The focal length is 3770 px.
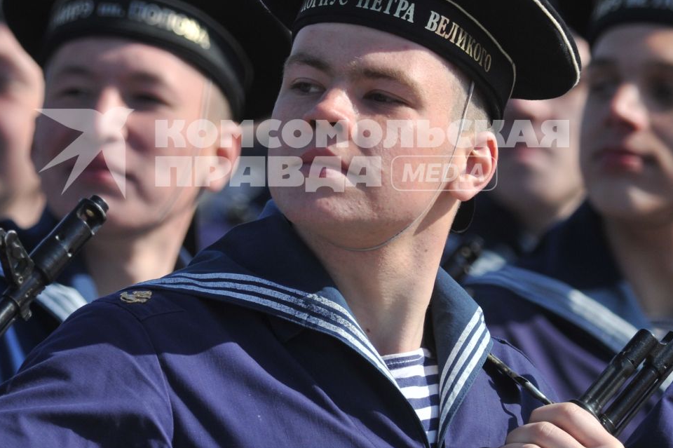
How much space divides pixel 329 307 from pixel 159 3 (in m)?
4.13

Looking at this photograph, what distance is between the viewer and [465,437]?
804 centimetres

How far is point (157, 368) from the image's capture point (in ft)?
24.8

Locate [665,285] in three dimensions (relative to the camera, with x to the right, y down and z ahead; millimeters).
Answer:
(1088, 204, 12494)

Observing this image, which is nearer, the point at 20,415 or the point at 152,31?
the point at 20,415

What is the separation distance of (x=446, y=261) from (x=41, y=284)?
4.34 meters

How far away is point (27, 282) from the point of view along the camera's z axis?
795 centimetres

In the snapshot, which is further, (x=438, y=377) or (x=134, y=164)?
(x=134, y=164)

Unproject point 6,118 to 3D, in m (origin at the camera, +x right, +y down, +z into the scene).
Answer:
(-1.26, -0.40, 14.35)

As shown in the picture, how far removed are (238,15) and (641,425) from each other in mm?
3899

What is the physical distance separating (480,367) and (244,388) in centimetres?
87

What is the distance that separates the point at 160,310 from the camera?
7830 mm

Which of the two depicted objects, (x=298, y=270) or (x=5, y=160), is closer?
(x=298, y=270)

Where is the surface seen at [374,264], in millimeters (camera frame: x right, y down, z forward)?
(85, 90, 8395)

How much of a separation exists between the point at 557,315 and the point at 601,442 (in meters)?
4.05

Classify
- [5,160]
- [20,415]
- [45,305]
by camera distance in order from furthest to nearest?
1. [5,160]
2. [45,305]
3. [20,415]

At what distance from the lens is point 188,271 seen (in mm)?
8126

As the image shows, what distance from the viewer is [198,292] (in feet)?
26.0

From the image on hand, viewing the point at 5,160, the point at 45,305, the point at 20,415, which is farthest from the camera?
the point at 5,160

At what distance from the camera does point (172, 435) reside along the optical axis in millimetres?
7475

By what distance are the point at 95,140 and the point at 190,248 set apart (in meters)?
1.08

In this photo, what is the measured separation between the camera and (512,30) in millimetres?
8732

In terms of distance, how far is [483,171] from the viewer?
29.5 feet
